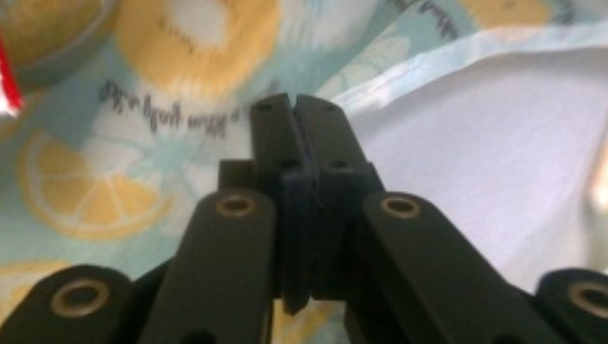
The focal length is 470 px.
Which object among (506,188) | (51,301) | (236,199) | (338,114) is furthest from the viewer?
(506,188)

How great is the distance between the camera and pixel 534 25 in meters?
0.16

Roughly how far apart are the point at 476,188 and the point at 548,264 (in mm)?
29

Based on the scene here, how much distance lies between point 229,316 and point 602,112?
15.3cm

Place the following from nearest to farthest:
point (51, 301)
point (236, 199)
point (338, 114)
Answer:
point (51, 301) < point (236, 199) < point (338, 114)

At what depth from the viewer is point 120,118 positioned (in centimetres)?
11.4

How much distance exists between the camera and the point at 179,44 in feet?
0.41

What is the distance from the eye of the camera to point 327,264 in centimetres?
8.8

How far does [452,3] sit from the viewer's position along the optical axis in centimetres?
15.5

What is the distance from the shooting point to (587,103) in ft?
0.53

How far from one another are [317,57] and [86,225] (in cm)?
7.7

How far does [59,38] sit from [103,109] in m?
0.02

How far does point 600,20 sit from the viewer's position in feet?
0.54

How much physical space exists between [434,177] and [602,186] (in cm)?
5.7

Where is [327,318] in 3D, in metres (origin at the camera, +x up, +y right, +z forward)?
(-0.033, 0.005, 0.105)

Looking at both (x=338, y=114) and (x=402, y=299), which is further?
(x=338, y=114)

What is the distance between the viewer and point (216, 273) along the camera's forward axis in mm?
64

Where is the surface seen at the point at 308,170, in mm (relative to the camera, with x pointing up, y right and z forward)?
(0, 1, 86)

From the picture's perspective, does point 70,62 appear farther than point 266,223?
Yes

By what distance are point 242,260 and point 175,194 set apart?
51mm

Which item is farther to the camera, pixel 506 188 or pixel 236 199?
pixel 506 188

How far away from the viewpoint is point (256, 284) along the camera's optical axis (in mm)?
62

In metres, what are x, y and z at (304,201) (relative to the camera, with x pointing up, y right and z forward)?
(-0.005, 0.000, 0.085)
